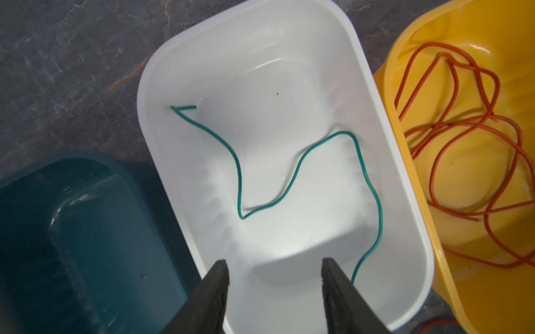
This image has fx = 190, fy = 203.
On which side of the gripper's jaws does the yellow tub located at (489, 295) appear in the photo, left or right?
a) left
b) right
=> b
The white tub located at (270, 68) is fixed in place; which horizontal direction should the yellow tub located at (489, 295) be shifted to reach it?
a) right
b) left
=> b
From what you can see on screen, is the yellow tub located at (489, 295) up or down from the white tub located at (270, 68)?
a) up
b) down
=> b
